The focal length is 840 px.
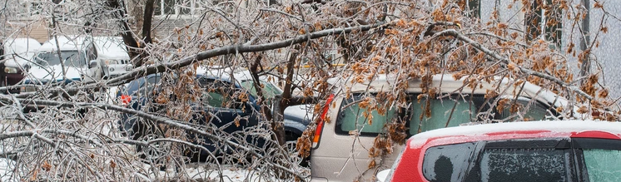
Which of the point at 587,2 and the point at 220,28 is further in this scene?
the point at 587,2

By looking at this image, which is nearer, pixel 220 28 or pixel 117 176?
pixel 117 176

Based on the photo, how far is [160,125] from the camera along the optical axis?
25.1 feet

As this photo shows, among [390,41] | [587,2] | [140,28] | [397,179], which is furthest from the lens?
[140,28]

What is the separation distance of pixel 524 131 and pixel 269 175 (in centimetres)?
269

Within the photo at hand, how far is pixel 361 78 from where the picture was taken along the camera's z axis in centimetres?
608

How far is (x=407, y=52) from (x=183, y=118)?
2.43 m

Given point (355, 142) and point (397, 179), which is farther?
point (355, 142)

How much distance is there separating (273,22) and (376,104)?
76.6 inches

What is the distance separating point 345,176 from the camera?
7.22 meters

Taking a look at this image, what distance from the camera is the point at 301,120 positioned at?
35.2 feet

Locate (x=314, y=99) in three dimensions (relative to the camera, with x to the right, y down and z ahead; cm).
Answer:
(3, 7, 750)

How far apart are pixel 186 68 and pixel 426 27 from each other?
234cm

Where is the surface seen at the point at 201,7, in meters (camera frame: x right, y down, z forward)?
(-1.03, -0.80, 7.88)

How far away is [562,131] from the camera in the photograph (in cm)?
518

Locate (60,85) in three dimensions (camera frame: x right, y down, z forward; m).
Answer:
(-2.09, -0.05, 6.88)

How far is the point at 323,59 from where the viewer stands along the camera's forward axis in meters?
7.55

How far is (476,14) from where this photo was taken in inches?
521

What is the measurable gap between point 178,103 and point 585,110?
368 centimetres

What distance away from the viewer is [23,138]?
20.3 feet

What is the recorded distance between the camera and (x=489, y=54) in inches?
255

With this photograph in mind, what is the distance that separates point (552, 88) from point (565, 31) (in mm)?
5016

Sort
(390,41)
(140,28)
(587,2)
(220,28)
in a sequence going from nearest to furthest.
(390,41) < (220,28) < (587,2) < (140,28)
